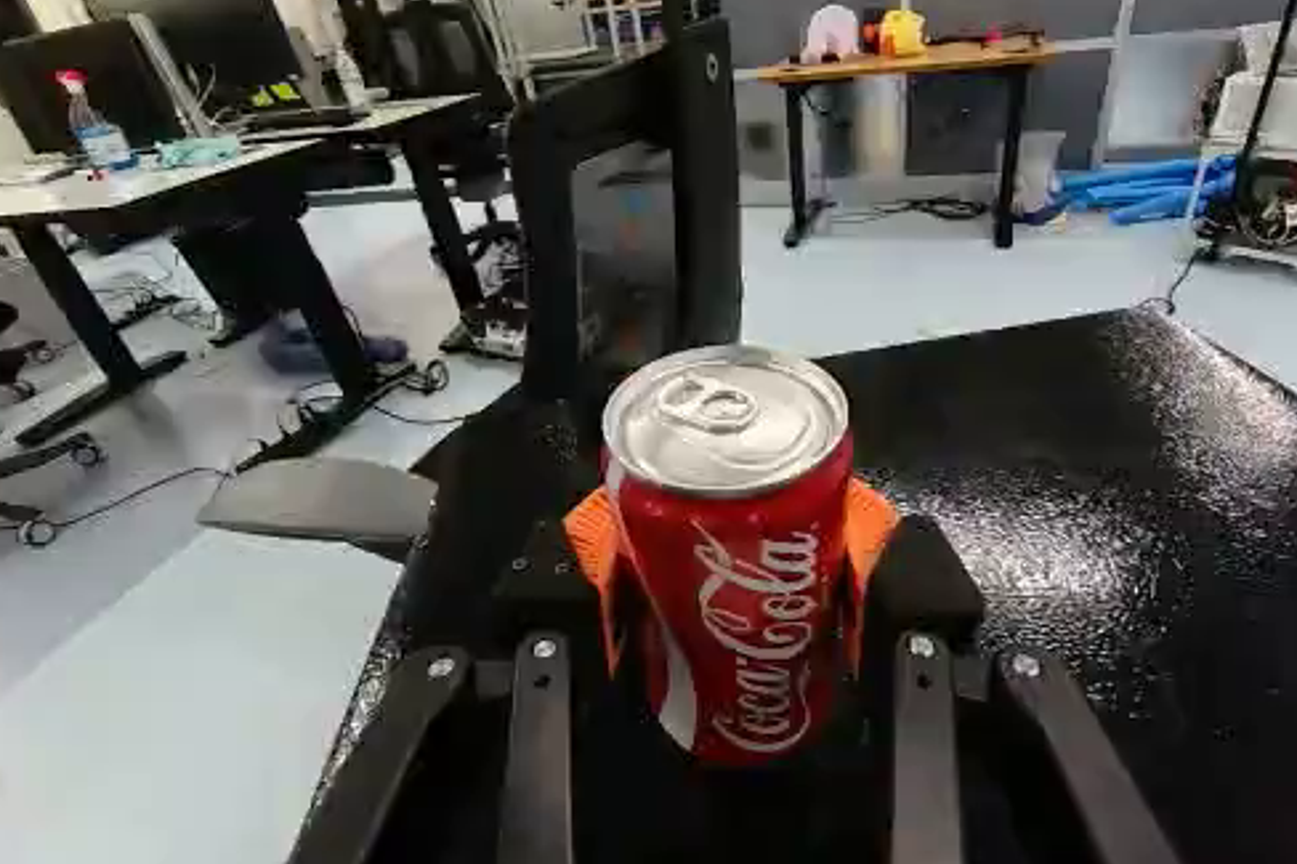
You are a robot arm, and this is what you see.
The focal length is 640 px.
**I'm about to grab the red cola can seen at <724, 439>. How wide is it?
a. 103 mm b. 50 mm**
b.

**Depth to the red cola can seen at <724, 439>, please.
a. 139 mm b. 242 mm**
a.

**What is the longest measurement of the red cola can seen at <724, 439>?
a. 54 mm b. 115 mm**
b.

